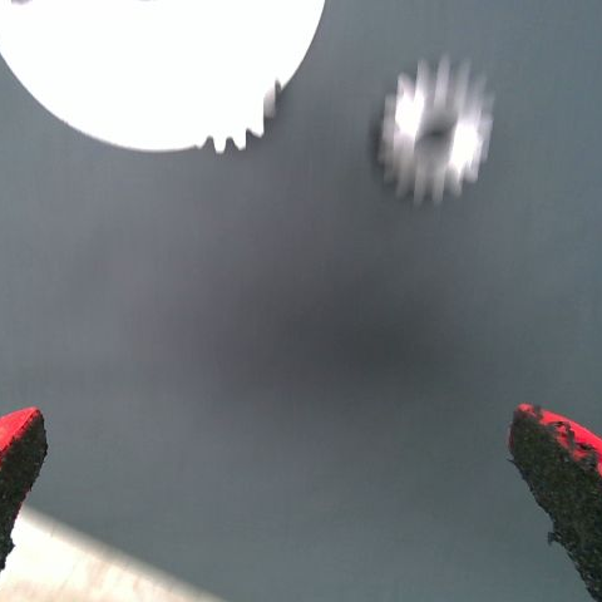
To fit around the gear at <438, 118>, the fingers should spread 4.4 cm.
